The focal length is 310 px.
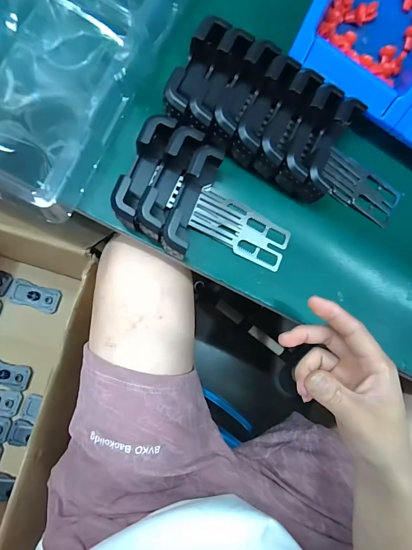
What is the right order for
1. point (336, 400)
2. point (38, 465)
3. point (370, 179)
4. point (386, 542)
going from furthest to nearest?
point (38, 465)
point (370, 179)
point (386, 542)
point (336, 400)

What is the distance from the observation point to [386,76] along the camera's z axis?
344mm

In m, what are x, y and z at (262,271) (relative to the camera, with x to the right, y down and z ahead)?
(0.058, -0.001, 0.311)

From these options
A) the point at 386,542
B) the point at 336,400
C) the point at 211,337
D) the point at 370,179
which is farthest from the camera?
the point at 211,337

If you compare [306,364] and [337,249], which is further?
[337,249]

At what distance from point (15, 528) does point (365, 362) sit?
1.612ft

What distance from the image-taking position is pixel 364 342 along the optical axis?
0.230 m

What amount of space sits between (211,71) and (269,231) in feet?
0.508

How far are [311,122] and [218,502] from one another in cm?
40.0

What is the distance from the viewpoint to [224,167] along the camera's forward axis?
0.321 m

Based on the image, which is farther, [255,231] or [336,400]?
[255,231]

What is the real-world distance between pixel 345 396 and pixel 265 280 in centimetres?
13.9

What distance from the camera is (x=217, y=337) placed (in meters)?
0.991

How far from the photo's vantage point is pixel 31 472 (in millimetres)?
410

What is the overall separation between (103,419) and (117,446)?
35mm

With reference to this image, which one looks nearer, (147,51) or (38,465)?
(147,51)

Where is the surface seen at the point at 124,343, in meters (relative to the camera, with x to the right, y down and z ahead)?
(-0.084, 0.075, 0.324)

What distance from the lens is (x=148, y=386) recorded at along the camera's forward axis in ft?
1.078

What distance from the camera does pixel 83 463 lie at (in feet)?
1.113

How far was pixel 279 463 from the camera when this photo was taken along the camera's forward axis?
43.5 centimetres

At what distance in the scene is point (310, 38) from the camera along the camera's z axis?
30.4cm

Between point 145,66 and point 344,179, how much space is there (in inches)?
8.52

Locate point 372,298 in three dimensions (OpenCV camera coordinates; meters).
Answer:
(0.182, 0.027, 0.321)
